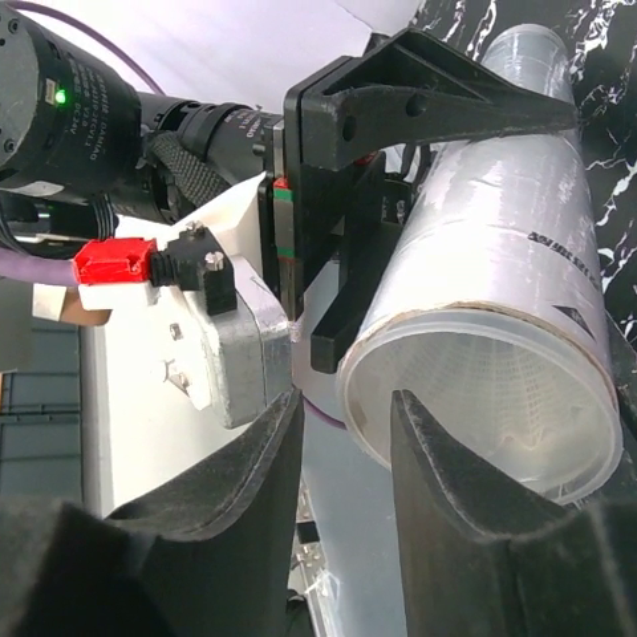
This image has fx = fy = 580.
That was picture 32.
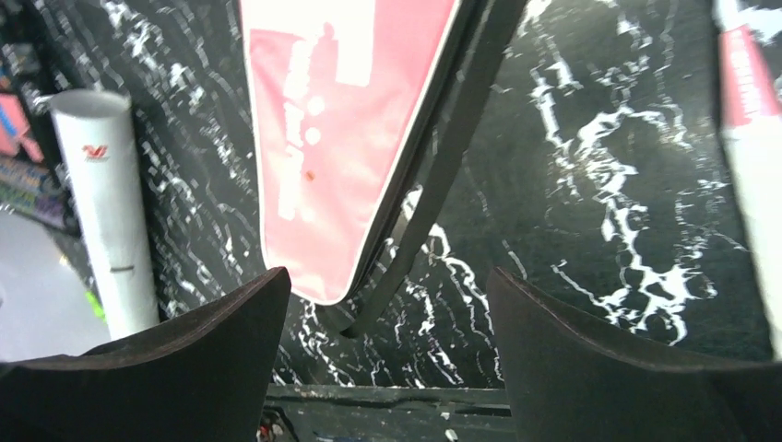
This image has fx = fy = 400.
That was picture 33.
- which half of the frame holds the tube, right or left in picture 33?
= left
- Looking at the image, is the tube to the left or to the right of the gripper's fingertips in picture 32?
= right
